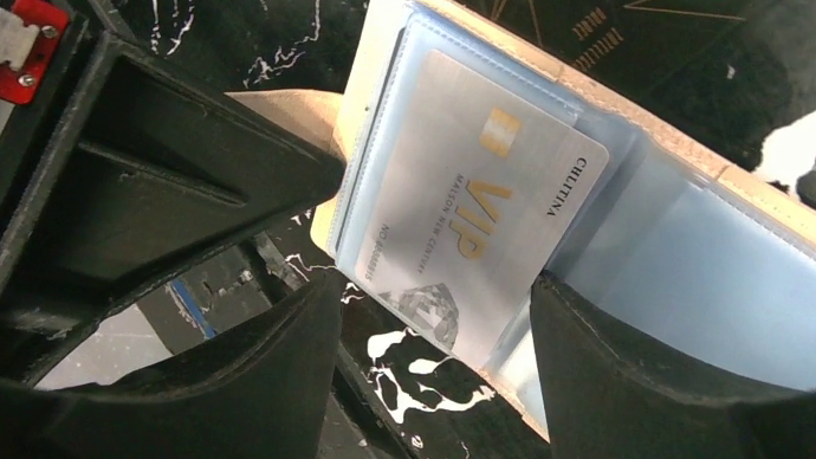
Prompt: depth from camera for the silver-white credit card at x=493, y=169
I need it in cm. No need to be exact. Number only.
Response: 14

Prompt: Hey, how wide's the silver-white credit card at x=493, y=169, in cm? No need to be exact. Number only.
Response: 6

